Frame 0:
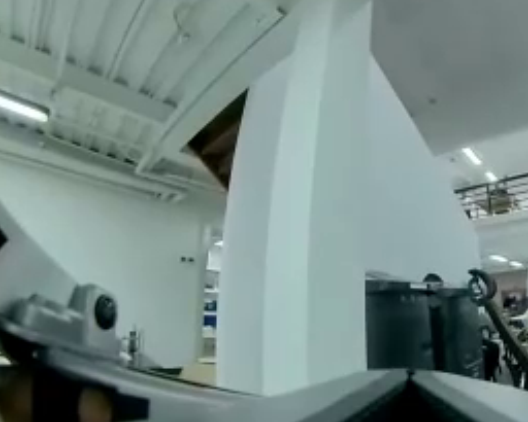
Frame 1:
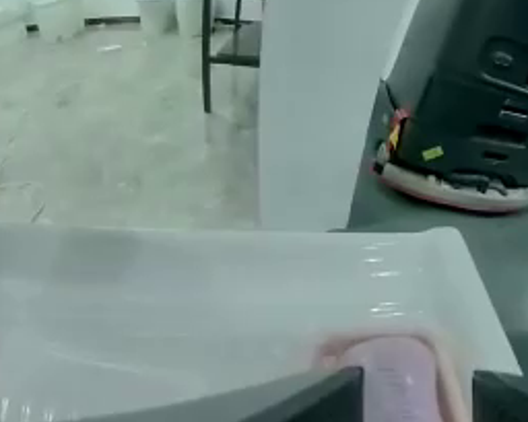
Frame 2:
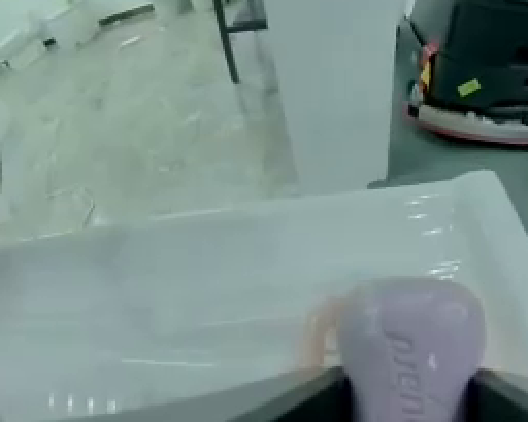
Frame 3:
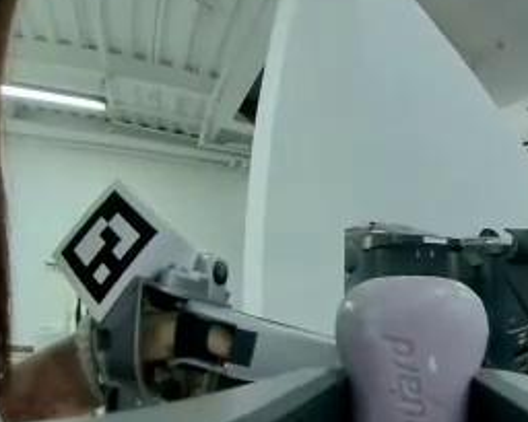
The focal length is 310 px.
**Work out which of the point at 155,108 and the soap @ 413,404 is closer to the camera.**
the soap @ 413,404

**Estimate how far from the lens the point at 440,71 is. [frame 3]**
7.9 feet

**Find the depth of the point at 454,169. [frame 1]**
2.8 feet

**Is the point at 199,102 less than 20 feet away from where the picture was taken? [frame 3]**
yes

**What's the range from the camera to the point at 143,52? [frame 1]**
9.5 feet

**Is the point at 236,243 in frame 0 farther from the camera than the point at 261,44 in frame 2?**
no

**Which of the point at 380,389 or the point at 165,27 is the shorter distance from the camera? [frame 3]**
the point at 380,389

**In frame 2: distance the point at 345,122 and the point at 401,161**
0.9 feet

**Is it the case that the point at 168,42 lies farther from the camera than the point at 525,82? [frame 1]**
yes

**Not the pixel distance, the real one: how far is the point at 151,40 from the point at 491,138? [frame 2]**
10.0 feet

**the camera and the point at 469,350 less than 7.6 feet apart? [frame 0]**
yes

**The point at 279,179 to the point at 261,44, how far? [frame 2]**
4.9 feet

